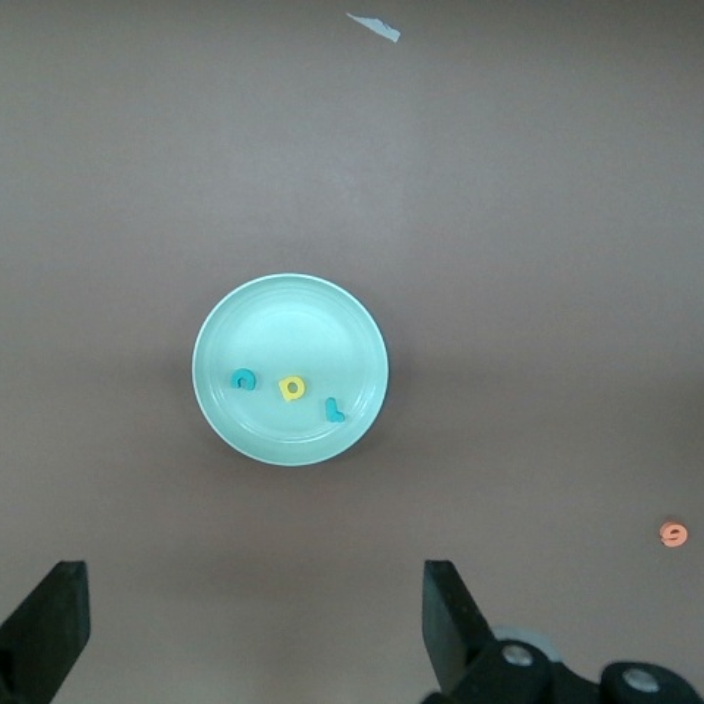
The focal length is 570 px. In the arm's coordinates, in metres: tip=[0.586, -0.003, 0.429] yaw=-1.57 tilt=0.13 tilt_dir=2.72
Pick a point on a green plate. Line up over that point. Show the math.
Green plate: at (289, 314)
Going straight down, the gripper lands at: (305, 333)
Gap right in the picture ≈ -0.015 m
Gap up in the picture ≈ 0.020 m
Picture right, in the arm's axes = (cos(yaw), sin(yaw)) = (cos(-1.57), sin(-1.57)) = (0.001, -1.000)
Picture up, in the arm's axes = (-sin(yaw), cos(yaw)) = (1.000, 0.001)
Move = gap right · picture right + gap up · picture up = -0.015 · (0.001, -1.000) + 0.020 · (1.000, 0.001) = (0.020, 0.015) m
Goal = tip + move = (0.586, -0.003) + (0.020, 0.015) = (0.606, 0.012) m
Length of the move = √(0.020² + 0.015²) = 0.025 m
Lined up to begin with (within 0.02 m)? 0.025 ≥ 0.02, so no
